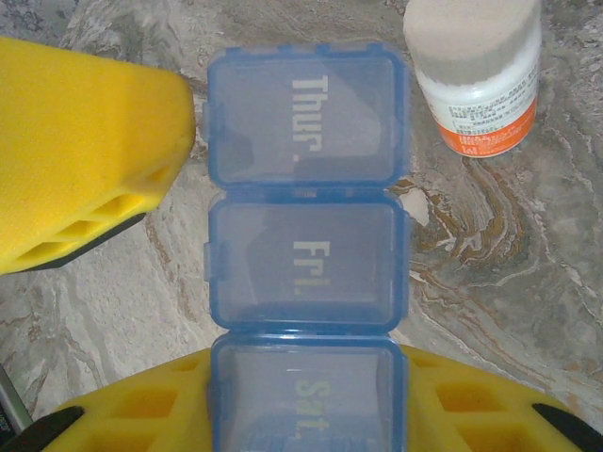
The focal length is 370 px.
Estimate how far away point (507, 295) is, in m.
0.165
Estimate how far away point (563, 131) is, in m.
0.169
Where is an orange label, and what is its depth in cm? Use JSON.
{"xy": [488, 145], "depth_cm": 16.8}
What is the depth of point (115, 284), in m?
0.307
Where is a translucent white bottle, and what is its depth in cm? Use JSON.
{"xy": [474, 49], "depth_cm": 11.3}
